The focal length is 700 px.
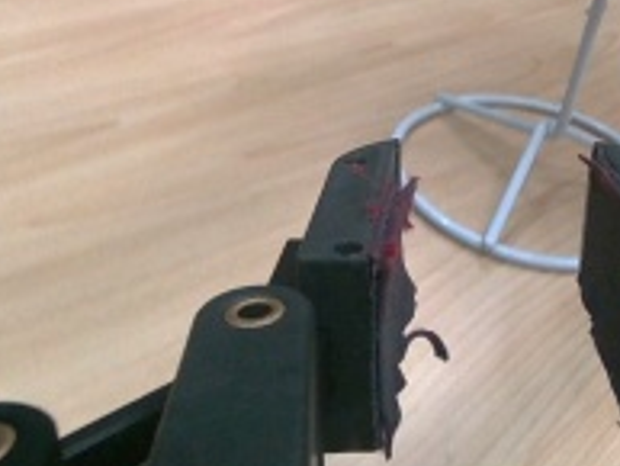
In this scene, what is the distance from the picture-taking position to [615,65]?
0.43 meters

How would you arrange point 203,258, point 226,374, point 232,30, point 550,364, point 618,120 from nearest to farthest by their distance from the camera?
point 226,374
point 550,364
point 203,258
point 618,120
point 232,30

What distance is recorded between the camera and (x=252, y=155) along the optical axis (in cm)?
32.3

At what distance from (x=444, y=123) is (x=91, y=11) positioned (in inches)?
8.64

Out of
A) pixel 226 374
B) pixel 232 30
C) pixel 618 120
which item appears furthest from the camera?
pixel 232 30

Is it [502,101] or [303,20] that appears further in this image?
[303,20]

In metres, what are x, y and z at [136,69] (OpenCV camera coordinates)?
(-0.088, -0.086, 0.378)

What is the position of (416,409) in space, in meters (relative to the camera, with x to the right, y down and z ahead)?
(0.034, 0.056, 0.223)

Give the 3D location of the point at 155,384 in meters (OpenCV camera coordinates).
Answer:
(-0.045, 0.046, 0.228)

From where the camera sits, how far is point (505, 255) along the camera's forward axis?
0.902ft

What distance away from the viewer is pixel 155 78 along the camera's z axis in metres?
0.37

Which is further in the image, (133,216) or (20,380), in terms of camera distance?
(133,216)

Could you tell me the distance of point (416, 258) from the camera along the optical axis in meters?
0.28

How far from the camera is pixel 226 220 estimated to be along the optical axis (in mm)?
289

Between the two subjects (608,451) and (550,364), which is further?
(550,364)

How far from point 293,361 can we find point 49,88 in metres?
0.33

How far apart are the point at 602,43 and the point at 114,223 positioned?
348 millimetres

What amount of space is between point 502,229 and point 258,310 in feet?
0.77

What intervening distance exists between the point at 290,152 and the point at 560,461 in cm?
18.0

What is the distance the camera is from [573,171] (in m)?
0.33

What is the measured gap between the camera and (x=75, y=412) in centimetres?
22.0

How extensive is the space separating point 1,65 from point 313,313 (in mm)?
345

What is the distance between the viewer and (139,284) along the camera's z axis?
0.26 m
